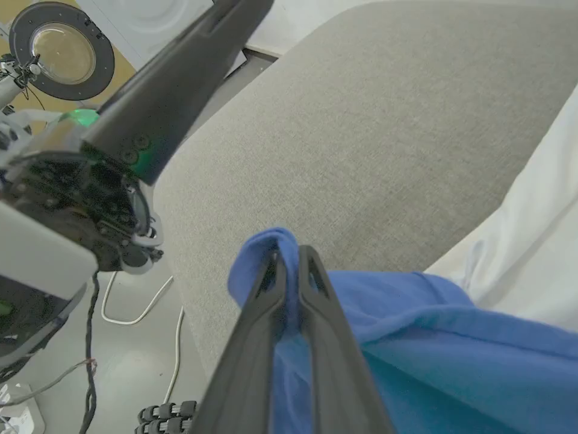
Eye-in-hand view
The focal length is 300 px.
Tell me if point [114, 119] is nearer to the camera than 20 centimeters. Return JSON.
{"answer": true}
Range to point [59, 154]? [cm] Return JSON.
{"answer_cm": 10.2}
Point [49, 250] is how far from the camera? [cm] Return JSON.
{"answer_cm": 9.5}
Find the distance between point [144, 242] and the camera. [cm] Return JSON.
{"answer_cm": 12.3}
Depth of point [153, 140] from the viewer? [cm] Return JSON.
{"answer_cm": 11.3}
